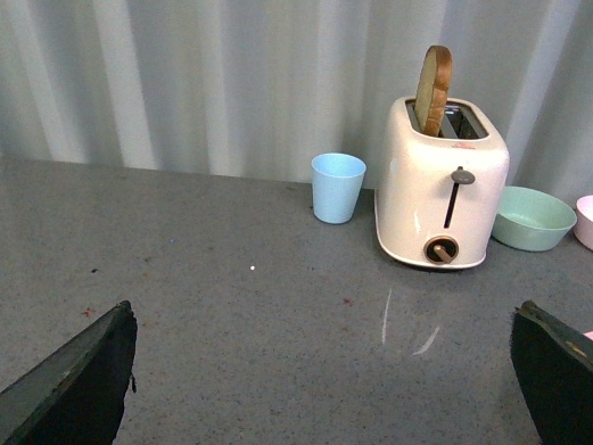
How far are the pale curtain @ (x=202, y=46) and the spot at (x=583, y=359) from each other? Roughly is fine. 67 centimeters
How far is the blue cup @ (x=337, y=187) from where the picture was taken? Roughly is fine. 62 centimeters
So how much further back is the spot at (x=556, y=92) than the cream toaster @ (x=443, y=188), then? Roughly is fine. 17 centimeters
What's the range from the camera to the spot at (x=472, y=159)? Roughly is fine. 49 centimeters
